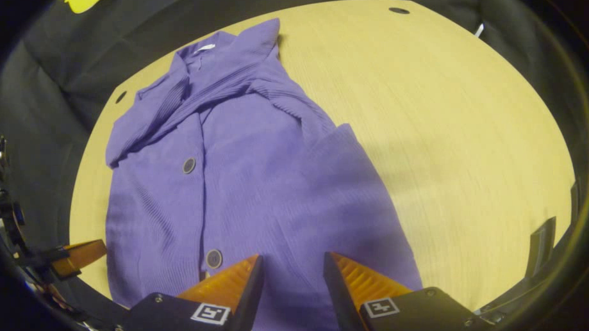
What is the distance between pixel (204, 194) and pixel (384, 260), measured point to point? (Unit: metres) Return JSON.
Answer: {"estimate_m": 0.178}
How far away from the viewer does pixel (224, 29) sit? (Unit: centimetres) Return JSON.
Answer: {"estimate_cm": 44.5}
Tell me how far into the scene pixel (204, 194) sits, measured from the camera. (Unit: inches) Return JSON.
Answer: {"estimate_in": 7.6}
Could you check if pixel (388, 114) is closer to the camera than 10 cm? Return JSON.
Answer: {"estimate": false}
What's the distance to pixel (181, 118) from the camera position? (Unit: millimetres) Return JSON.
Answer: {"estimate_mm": 252}
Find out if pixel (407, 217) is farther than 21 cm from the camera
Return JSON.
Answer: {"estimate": false}
